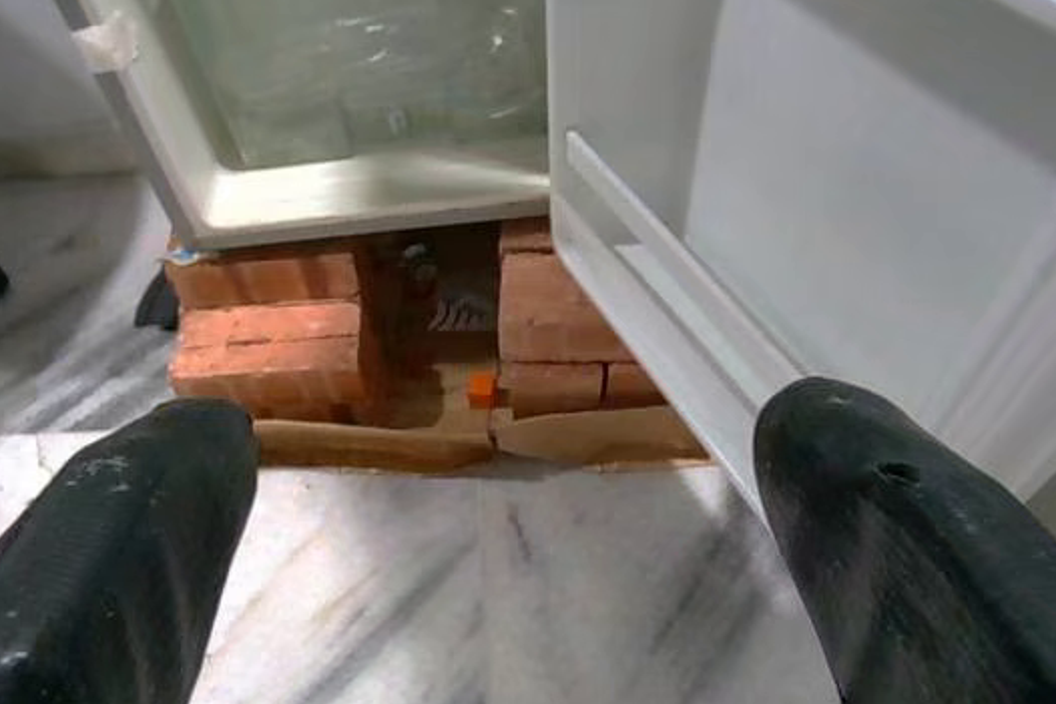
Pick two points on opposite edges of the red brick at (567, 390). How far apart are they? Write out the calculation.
Real size ≈ 9.4 cm
Edge pixels: (506, 390), (601, 390)
Size in the image = 601 - 506 = 95 px
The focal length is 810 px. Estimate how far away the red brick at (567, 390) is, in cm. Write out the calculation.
Distance = focal length × real size / size in the image = 810 × 9.4 / 95 = 80.1 cm
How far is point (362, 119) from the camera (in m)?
0.791
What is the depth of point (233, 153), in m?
0.813
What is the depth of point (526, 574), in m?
0.799
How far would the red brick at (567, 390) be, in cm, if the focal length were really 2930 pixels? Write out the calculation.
Distance = focal length × real size / size in the image = 2930 × 9.4 / 95 = 289.9 cm
